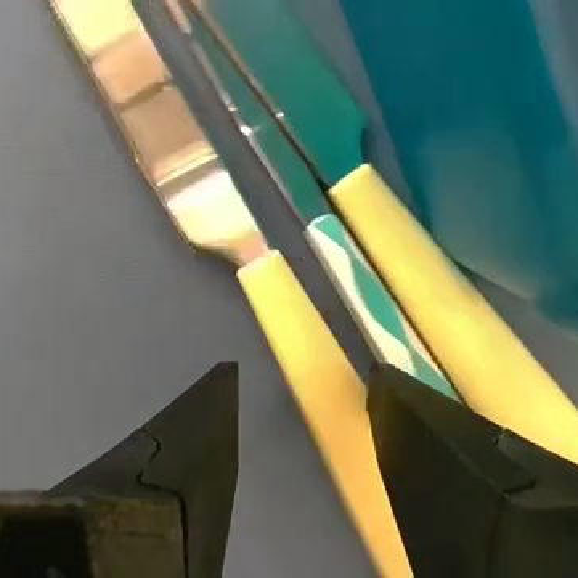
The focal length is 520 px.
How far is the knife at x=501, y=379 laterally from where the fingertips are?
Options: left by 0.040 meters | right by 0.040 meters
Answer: right by 0.040 meters
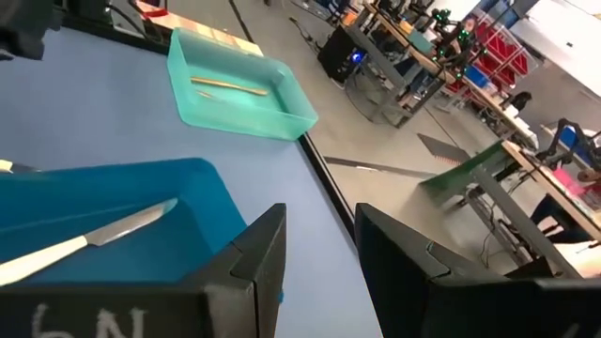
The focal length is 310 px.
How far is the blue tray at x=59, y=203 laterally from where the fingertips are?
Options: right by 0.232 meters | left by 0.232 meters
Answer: left by 0.232 meters
